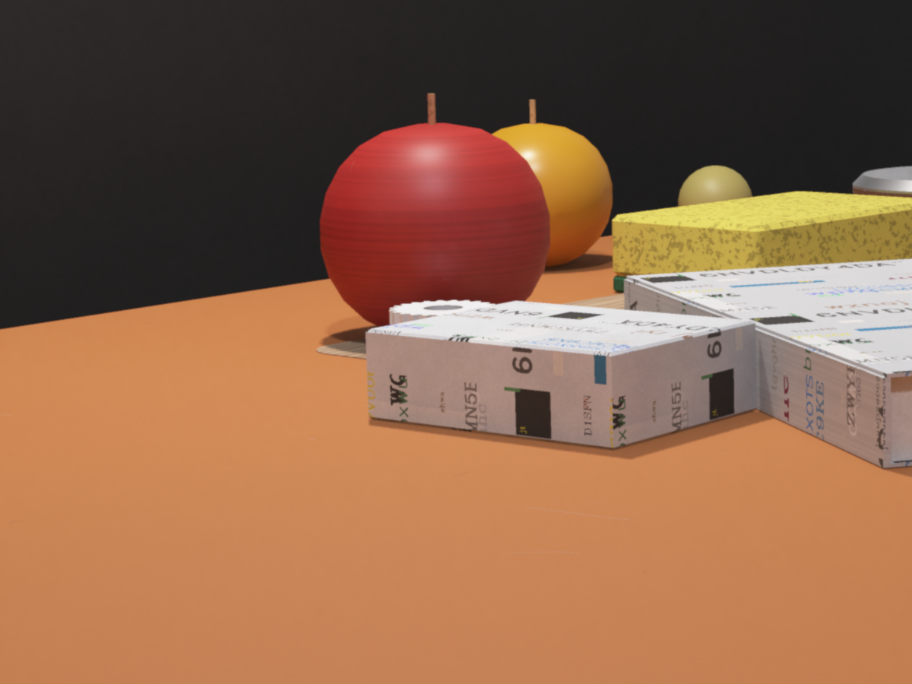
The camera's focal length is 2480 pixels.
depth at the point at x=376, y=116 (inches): 50.0
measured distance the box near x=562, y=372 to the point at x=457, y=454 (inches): 1.4
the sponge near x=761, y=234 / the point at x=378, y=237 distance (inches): 6.3
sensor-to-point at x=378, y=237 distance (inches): 31.8
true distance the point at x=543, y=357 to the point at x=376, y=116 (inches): 24.8
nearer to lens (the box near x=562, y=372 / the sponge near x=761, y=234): box
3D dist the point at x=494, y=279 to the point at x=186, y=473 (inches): 8.2
